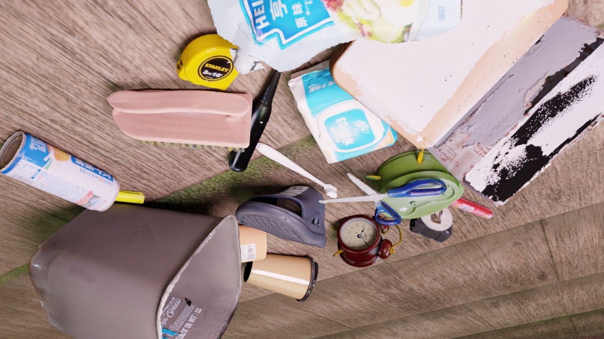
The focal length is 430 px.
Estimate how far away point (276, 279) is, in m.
0.825
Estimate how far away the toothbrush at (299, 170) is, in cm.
62.0
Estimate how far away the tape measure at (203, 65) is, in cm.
42.5
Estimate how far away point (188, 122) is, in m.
0.430
